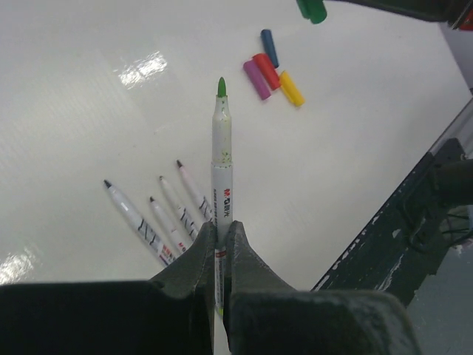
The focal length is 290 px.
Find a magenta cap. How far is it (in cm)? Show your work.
Pixel: (250, 66)
Edge pixels: (247, 61), (267, 97)
Size in pixels = sqrt((267 - 247)^2 + (97 - 61)^2) = 41 px
Real size: about 4.2 cm
Distance from the camera = focal length * real size / size in pixels = 290 * 4.2 / 41 = 29.7 cm
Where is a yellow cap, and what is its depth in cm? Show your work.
Pixel: (291, 92)
Edge pixels: (280, 75), (300, 105)
Size in pixels = sqrt((300 - 280)^2 + (105 - 75)^2) = 36 px
Real size: about 4.0 cm
Distance from the camera = focal length * real size / size in pixels = 290 * 4.0 / 36 = 32.2 cm
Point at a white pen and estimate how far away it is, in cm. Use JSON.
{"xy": [126, 206], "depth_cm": 22.3}
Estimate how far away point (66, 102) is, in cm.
21.7
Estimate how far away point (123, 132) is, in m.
0.234
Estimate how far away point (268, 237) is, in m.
0.283
